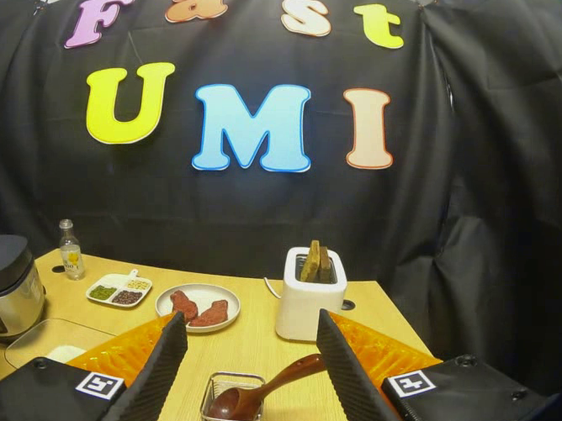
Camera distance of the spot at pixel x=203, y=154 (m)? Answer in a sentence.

The z-distance from the camera to the spot at pixel x=203, y=154 is 0.808 metres.

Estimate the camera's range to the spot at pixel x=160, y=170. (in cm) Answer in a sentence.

The range from the camera to the spot at pixel x=160, y=170 is 79.9 centimetres.

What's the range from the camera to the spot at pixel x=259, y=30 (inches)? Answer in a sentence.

The z-distance from the camera to the spot at pixel x=259, y=30 is 29.4 inches.

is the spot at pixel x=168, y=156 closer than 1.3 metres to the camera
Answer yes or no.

Yes

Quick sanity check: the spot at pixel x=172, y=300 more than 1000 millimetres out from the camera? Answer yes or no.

No

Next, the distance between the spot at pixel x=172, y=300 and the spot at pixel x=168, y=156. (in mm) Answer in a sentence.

From the spot at pixel x=172, y=300 to the spot at pixel x=168, y=156 it is 505 millimetres.

